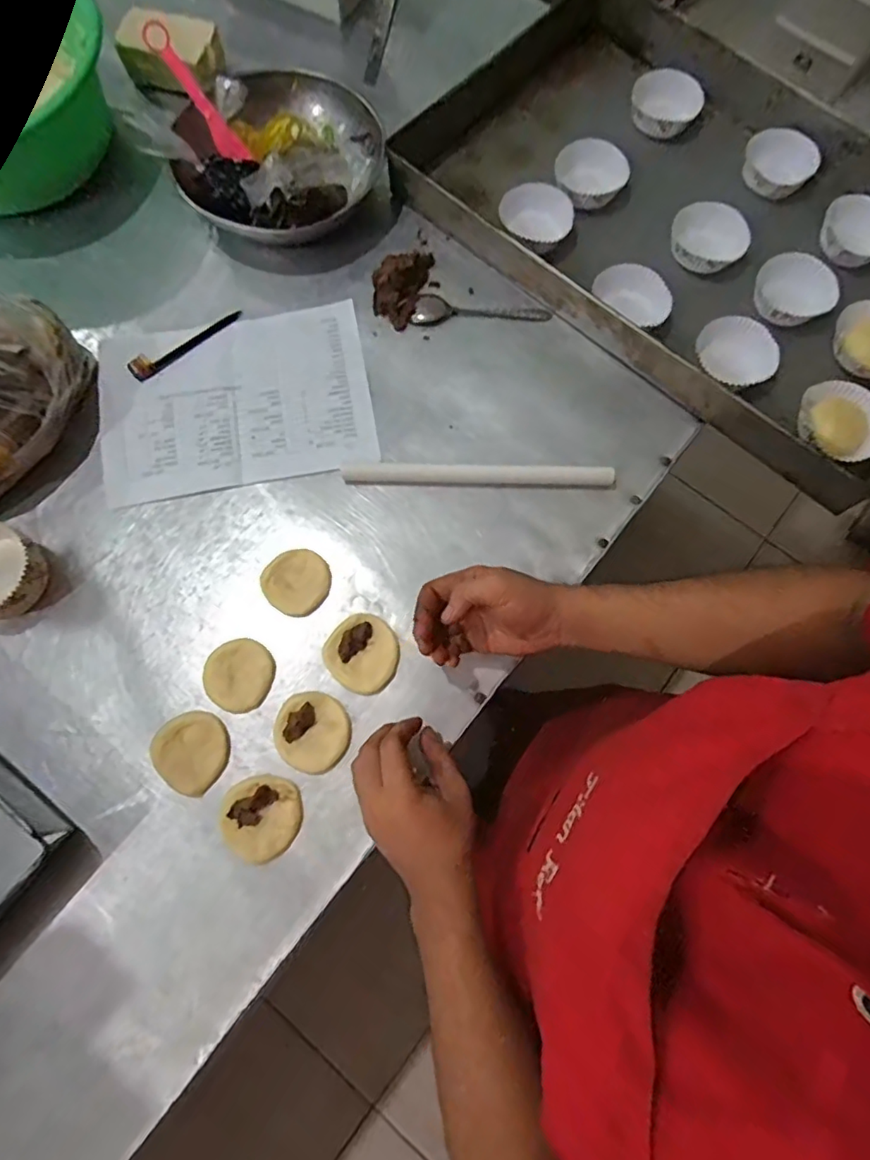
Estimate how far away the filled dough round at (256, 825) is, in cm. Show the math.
Endpoints: (261, 775), (261, 865)
Actual size ≈ 8.2 cm
Apparent size = 865 − 775 = 90 px
Focal length ≈ 560 px
Depth = focal length × actual size ÷ apparent size = 560 × 8.2 ÷ 90 = 51.0 cm
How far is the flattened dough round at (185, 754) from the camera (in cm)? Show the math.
Endpoints: (194, 710), (194, 798)
Actual size ≈ 8.2 cm
Apparent size = 798 − 710 = 88 px
Depth = focal length × actual size ÷ apparent size = 560 × 8.2 ÷ 88 = 52.2 cm
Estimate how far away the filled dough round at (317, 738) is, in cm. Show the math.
Endpoints: (312, 691), (312, 775)
Actual size ≈ 8.0 cm
Apparent size = 775 − 691 = 84 px
Depth = focal length × actual size ÷ apparent size = 560 × 8.0 ÷ 84 = 53.3 cm
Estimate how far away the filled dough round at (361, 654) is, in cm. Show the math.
Endpoints: (361, 613), (361, 695)
Actual size ≈ 8.1 cm
Apparent size = 695 − 613 = 82 px
Depth = focal length × actual size ÷ apparent size = 560 × 8.1 ÷ 82 = 55.3 cm
